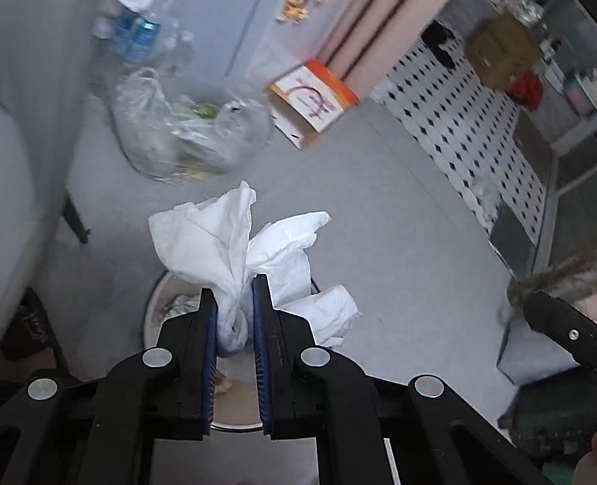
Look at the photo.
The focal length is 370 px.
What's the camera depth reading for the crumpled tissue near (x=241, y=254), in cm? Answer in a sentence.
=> The range from the camera to the crumpled tissue near (x=241, y=254) is 12.9 centimetres.
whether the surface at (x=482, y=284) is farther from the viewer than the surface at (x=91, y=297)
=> Yes.
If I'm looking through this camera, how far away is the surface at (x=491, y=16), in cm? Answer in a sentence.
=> In this image, the depth of the surface at (x=491, y=16) is roughly 198.4 centimetres.
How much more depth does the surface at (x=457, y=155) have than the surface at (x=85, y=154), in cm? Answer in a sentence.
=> Along the optical axis, the surface at (x=457, y=155) is offset behind the surface at (x=85, y=154) by 71.6 centimetres.
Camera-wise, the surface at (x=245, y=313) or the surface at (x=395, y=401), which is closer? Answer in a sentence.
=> Measured from the camera, the closer of the surface at (x=245, y=313) and the surface at (x=395, y=401) is the surface at (x=395, y=401).
